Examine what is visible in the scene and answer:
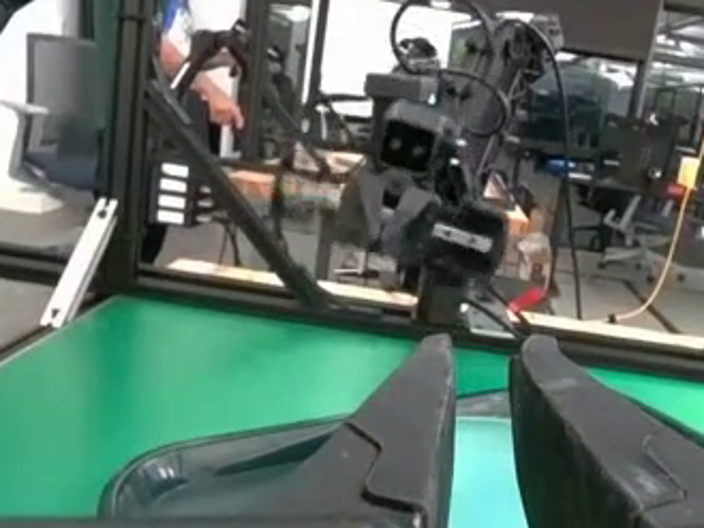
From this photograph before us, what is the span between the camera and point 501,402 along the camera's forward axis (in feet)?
1.97

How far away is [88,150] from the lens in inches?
119.29

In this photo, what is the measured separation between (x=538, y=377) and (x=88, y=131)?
3189 millimetres

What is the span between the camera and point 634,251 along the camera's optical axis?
13.130 ft

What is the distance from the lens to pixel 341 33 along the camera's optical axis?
3723 millimetres

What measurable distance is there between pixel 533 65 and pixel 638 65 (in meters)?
3.76

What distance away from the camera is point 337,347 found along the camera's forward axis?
0.71 meters

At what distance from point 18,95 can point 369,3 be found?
5.706 ft

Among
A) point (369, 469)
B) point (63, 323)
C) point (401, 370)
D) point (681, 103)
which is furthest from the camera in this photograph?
point (681, 103)

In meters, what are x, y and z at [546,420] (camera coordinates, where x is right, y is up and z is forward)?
(0.024, -0.019, 0.082)

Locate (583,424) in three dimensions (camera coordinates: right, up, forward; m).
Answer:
(0.025, -0.017, 0.073)

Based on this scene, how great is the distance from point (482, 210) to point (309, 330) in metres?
0.26

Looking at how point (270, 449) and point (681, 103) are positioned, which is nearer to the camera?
point (270, 449)

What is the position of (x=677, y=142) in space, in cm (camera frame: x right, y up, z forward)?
(163.7, 61.4, 334.0)

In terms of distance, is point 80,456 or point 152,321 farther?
point 152,321

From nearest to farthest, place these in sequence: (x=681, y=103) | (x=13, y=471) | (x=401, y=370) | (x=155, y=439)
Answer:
(x=401, y=370), (x=13, y=471), (x=155, y=439), (x=681, y=103)

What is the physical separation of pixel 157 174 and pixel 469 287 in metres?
0.35

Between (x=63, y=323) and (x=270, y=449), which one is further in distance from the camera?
(x=63, y=323)

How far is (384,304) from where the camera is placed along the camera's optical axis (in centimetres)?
79.2

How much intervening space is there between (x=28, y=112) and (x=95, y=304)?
2.46 meters

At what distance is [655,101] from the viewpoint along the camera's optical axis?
408.8 centimetres

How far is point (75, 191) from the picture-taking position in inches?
117.46

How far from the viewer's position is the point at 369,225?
515 millimetres
